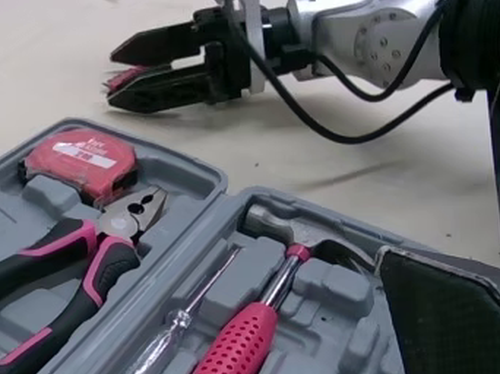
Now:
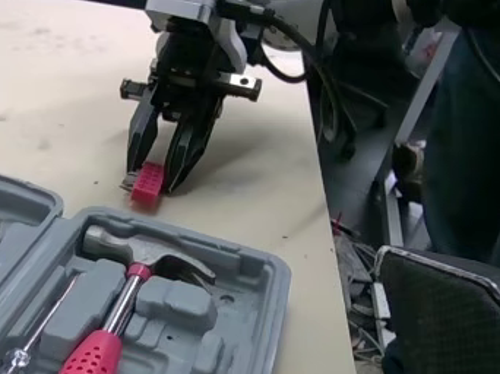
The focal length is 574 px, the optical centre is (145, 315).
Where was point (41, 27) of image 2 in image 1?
hidden
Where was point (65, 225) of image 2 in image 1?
[228, 201]
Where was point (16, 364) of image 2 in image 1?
[178, 323]
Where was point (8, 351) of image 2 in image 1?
[171, 311]
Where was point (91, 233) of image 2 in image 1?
[253, 211]
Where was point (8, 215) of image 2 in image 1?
[174, 188]
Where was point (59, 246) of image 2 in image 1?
[222, 220]
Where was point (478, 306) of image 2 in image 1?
on the gripper
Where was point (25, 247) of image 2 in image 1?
[191, 218]
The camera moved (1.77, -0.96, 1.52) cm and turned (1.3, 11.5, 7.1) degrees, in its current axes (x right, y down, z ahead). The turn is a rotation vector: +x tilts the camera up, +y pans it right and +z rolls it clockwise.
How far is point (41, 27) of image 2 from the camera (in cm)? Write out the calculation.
Same point in image 1: hidden, so can't triangulate
Depth ≈ 63.6 cm
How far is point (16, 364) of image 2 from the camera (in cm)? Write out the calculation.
Same point in image 1: (178, 323)
Lens distortion: small
With the camera's turn undone = (178, 323) rotated by (-1.3, -11.5, -7.1) degrees = (64, 339)
Shift in x = 64 - 16 = 48 px
Pixels from centre = 64 - 145 = -81 px
Depth = (focal length · move right - pixels from centre · move ahead) / shift = (574 · 1.77 - (-81) · 1.52) / 48 = (1015.98 - (-123.12)) / 48 = 1139.1 / 48 = 23.7 cm
